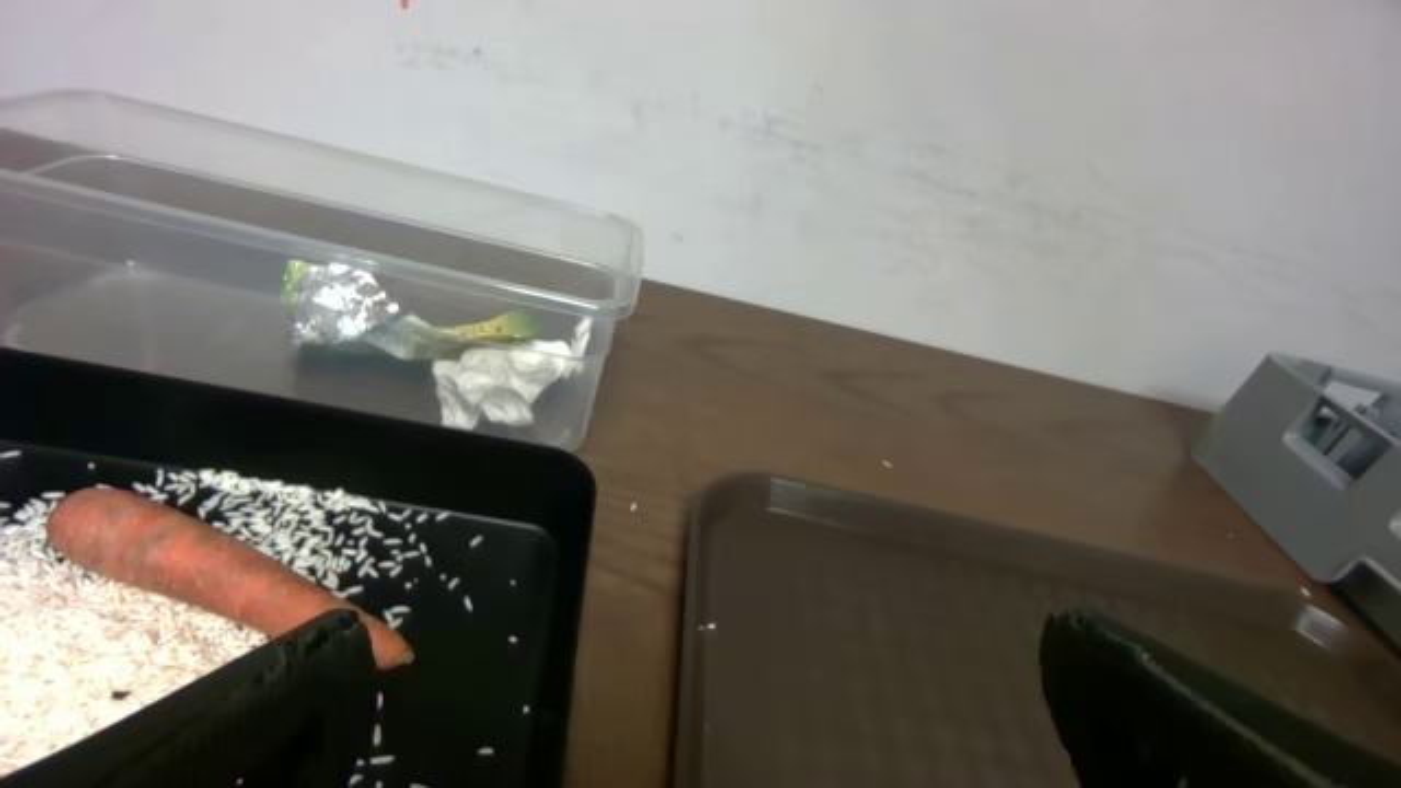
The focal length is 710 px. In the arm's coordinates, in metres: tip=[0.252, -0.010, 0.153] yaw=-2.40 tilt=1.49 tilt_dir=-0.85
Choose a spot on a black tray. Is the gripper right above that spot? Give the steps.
Black tray: pixel (134, 423)
Where the gripper would land: below the image
Gap right in the image: about -0.209 m
Gap up in the image: about 0.186 m
Image right, in the arm's axes = (cos(yaw), sin(yaw)) = (cos(-2.40), sin(-2.40)) = (-0.737, -0.675)
Image up, in the arm's axes = (-sin(yaw), cos(yaw)) = (0.675, -0.737)
Move = gap right * image right + gap up * image up = -0.209 * (-0.737, -0.675) + 0.186 * (0.675, -0.737) = (0.280, 0.004) m
Goal = tip + move = (0.252, -0.010) + (0.280, 0.004) = (0.532, -0.006) m
Distance to move = sqrt(0.280^2 + 0.004^2) = 0.280 m
Lined up (within 0.02 m)? 0.280 >= 0.02, so no
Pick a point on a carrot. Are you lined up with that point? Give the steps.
Carrot: pixel (119, 535)
Where the gripper would land: below the image
Gap right in the image: about -0.171 m
Gap up in the image: about 0.121 m
Image right, in the arm's axes = (cos(yaw), sin(yaw)) = (cos(-2.40), sin(-2.40)) = (-0.737, -0.675)
Image up, in the arm's axes = (-sin(yaw), cos(yaw)) = (0.675, -0.737)
Move = gap right * image right + gap up * image up = -0.171 * (-0.737, -0.675) + 0.121 * (0.675, -0.737) = (0.208, 0.026) m
Goal = tip + move = (0.252, -0.010) + (0.208, 0.026) = (0.460, 0.016) m
Distance to move = sqrt(0.208^2 + 0.026^2) = 0.210 m
Lined up (within 0.02 m)? 0.210 >= 0.02, so no
